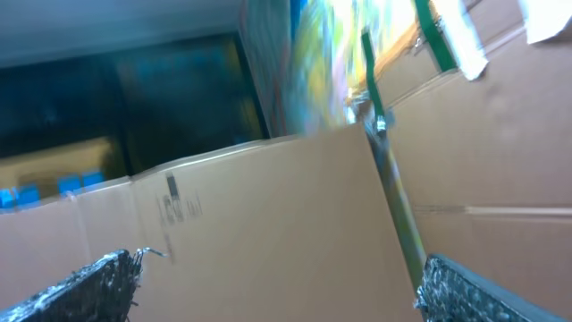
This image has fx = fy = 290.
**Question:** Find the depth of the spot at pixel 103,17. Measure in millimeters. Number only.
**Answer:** 2142

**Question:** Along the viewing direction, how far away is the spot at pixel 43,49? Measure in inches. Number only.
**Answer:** 88.8

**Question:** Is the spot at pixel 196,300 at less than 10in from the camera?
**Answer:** No

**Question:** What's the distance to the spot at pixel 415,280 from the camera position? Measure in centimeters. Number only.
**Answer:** 82.5

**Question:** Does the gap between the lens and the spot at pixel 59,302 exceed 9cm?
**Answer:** No

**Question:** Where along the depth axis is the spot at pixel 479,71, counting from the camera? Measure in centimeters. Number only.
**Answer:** 54.3

